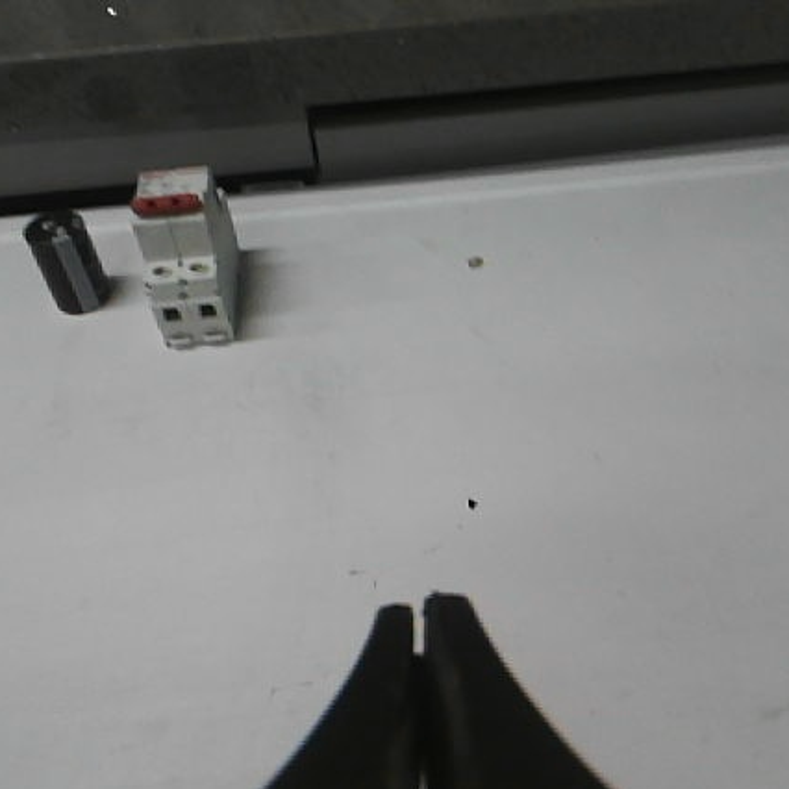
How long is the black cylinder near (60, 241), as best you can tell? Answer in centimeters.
Approximately 5.3 cm.
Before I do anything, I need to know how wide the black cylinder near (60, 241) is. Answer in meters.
Approximately 0.028 m.
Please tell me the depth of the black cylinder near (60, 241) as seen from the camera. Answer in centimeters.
Approximately 45.7 cm.
